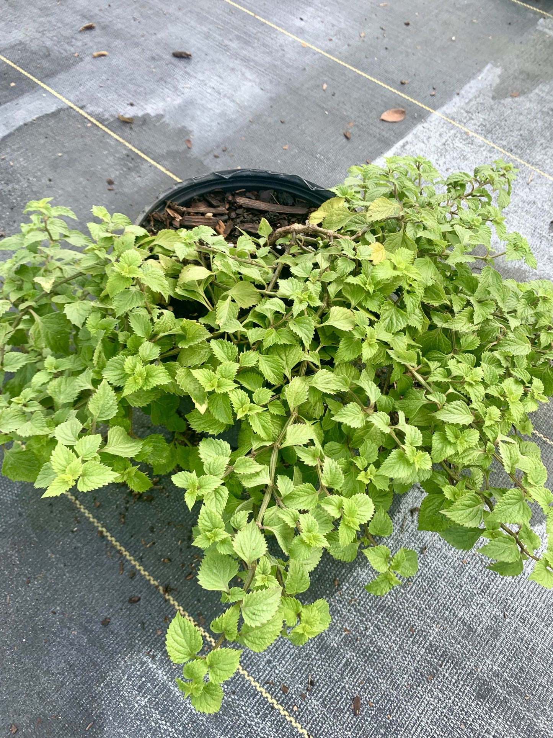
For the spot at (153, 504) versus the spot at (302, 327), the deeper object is the spot at (153, 504).
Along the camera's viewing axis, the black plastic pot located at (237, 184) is 945 millimetres out.
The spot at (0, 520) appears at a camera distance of 883 millimetres.
